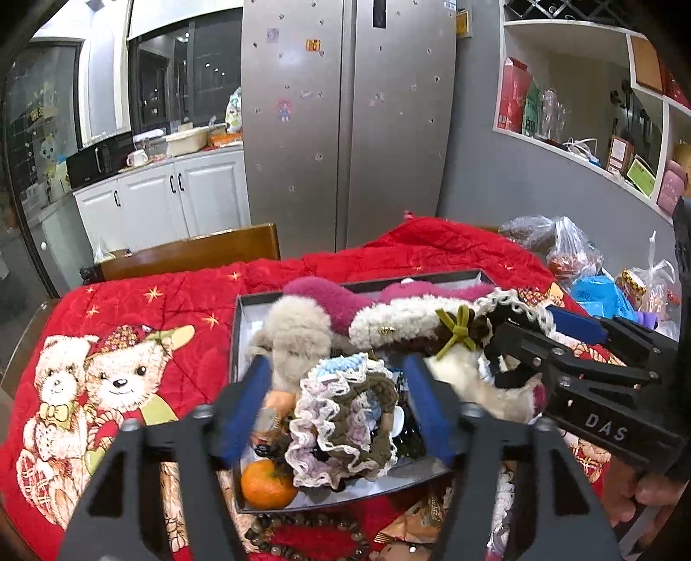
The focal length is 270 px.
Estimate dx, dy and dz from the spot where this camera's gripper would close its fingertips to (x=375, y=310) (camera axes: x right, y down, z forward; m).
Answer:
(0.028, -0.019, 0.066)

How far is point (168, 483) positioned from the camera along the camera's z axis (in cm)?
14.0

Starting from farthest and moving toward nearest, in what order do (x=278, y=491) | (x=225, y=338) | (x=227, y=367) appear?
1. (x=225, y=338)
2. (x=227, y=367)
3. (x=278, y=491)

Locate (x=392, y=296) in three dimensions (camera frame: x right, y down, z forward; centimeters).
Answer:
(4.9, 0.7, 23.4)

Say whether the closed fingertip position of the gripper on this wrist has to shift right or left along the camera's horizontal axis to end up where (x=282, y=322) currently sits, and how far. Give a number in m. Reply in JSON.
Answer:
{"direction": "left", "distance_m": 0.044}

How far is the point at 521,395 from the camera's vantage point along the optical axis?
0.459ft

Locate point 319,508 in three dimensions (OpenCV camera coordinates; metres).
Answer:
(-0.012, 0.137, 0.124)

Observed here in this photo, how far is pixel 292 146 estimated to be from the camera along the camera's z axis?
0.947m

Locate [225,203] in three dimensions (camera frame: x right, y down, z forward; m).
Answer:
(-0.673, -0.508, 1.427)

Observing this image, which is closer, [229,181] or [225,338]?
[225,338]

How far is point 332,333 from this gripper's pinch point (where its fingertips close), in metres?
0.087

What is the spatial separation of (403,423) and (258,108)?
1.082m

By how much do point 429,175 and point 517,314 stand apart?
115.9cm

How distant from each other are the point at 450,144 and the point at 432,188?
249 mm

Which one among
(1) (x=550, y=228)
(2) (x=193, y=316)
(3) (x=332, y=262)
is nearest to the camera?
(2) (x=193, y=316)

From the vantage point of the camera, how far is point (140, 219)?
1308mm

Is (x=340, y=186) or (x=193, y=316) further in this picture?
(x=340, y=186)

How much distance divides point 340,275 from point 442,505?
0.304m

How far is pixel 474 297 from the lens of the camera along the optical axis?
0.639 ft

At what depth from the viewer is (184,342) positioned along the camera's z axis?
264 mm

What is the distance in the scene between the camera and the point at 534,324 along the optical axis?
13.2 centimetres

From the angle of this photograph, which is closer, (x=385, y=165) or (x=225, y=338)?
(x=225, y=338)

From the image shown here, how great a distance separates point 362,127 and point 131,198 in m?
1.415

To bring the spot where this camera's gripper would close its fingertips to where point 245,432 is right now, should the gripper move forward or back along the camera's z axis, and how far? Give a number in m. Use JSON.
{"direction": "back", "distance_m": 0.051}

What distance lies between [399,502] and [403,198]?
1.209m

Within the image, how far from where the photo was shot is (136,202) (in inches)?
48.65

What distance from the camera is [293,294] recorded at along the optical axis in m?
0.230
